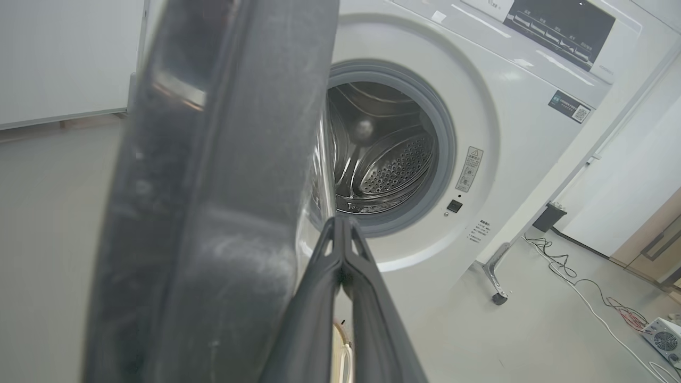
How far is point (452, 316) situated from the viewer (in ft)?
2.99

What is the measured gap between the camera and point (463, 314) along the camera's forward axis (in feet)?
3.10

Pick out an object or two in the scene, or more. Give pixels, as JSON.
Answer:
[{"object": "small fan box", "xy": [663, 334]}]

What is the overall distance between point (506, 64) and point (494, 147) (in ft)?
0.40

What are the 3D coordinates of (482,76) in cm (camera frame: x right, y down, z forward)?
(20.9, -15.6, 37.1)

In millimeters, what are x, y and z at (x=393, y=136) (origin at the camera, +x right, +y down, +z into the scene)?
(99, -84, 459)

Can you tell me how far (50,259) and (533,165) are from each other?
96.3 centimetres

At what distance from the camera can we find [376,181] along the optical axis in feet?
1.65

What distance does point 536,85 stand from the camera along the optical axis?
1.192ft

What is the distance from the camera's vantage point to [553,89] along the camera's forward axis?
14.27 inches

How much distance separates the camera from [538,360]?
88.9cm

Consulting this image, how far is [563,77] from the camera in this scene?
35.5cm

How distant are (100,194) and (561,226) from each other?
3637 millimetres

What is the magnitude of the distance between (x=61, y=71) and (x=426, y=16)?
3.680ft

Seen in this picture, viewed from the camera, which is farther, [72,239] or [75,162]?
[75,162]

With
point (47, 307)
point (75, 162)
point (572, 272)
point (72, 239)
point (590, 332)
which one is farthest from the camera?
point (572, 272)

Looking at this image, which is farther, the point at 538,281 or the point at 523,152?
the point at 538,281

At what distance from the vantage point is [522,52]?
1.148 ft
